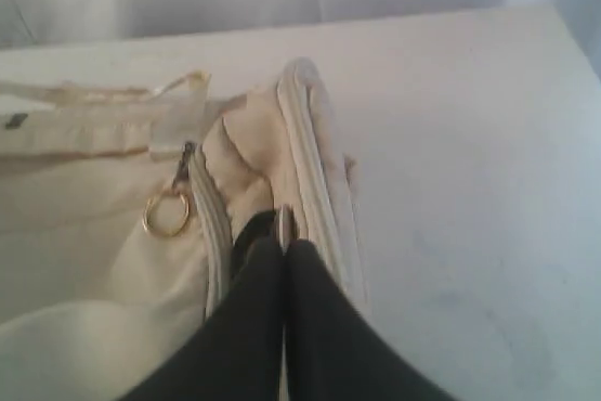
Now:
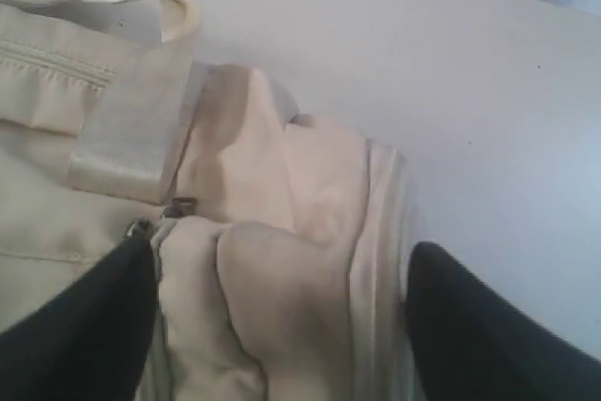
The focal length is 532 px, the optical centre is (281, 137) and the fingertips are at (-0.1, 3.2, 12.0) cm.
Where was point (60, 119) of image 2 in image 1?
[140, 142]
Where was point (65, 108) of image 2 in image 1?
[142, 136]
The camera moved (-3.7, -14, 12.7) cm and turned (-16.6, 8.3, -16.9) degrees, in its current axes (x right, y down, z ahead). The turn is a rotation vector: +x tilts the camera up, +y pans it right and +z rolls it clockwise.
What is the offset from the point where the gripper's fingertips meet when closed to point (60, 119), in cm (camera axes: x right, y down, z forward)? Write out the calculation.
In image 1: (140, 142)
Lens distortion: small
Corrected for the turn = (140, 142) rotated by (16.6, -8.3, 16.9) degrees = (73, -77)
Disparity in y = -77 - 119 = -196 px
Pixels from centre = -77 - 137 = -214 px
Depth = (focal length * move down - pixels from centre * move ahead) / disparity = (532 * (-14) - (-214) * 12.7) / (-196) = (-7448 - (-2717.8)) / (-196) = -4730.2 / (-196) = 24.1 cm
Right of the camera = (x - centre x) * depth / focal length = (60 - 281) * 24.1 / 532 = -10.0 cm
Down from the camera = (y - centre y) * depth / focal length = (119 - 137) * 24.1 / 532 = -0.8 cm
Offset = (right, down, depth) - fingertips = (-10.0, -0.8, 24.1) - (-0.1, 3.2, 12.0) = (-9.9, -4.0, 12.1) cm
Between the fingers? no
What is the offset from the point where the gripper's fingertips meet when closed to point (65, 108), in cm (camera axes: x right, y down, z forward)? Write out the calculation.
In image 1: (142, 136)
Lens distortion: small
Corrected for the turn = (142, 136) rotated by (16.6, -8.3, 16.9) degrees = (77, -83)
Disparity in y = -83 - 108 = -191 px
Pixels from centre = -83 - 137 = -220 px
Depth = (focal length * move down - pixels from centre * move ahead) / disparity = (532 * (-14) - (-220) * 12.7) / (-191) = (-7448 - (-2794)) / (-191) = -4654 / (-191) = 24.4 cm
Right of the camera = (x - centre x) * depth / focal length = (65 - 281) * 24.4 / 532 = -9.9 cm
Down from the camera = (y - centre y) * depth / focal length = (108 - 137) * 24.4 / 532 = -1.3 cm
Offset = (right, down, depth) - fingertips = (-9.9, -1.3, 24.4) - (-0.1, 3.2, 12.0) = (-9.8, -4.5, 12.4) cm
Between the fingers? no
